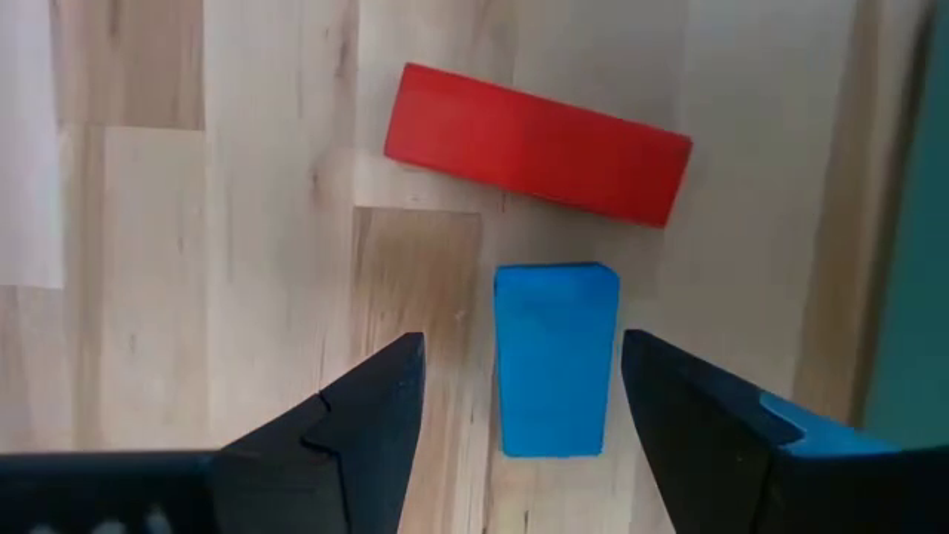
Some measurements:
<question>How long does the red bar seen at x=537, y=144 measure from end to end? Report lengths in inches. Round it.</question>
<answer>About 3 in.</answer>
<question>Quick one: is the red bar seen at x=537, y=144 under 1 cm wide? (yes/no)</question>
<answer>No.</answer>
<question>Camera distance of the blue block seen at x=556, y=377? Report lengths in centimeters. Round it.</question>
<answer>About 13 cm.</answer>
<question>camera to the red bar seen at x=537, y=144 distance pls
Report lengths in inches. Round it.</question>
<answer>About 5 in.</answer>
